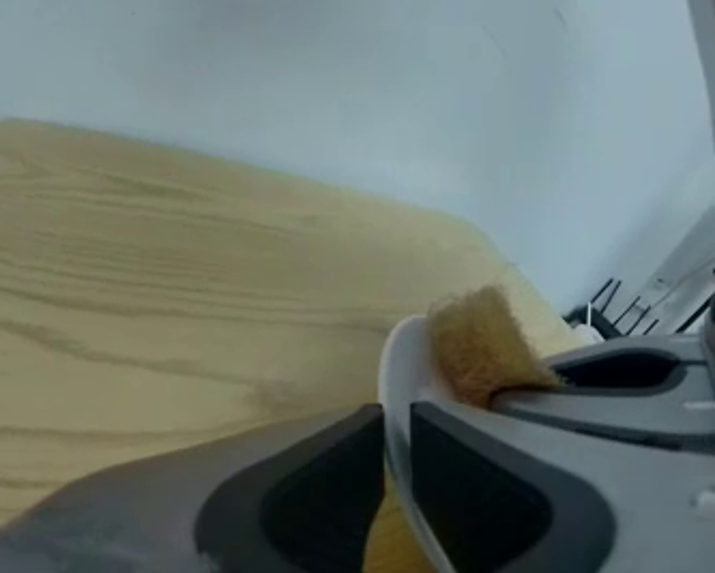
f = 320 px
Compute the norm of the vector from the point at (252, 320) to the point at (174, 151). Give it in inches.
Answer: 7.6 inches
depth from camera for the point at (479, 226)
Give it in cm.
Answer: 50.1 centimeters
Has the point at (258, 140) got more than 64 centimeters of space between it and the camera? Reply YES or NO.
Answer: NO
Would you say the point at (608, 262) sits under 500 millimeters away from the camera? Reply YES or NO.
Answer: NO
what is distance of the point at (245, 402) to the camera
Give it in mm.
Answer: 149 millimeters
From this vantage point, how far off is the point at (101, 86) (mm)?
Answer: 203 millimeters
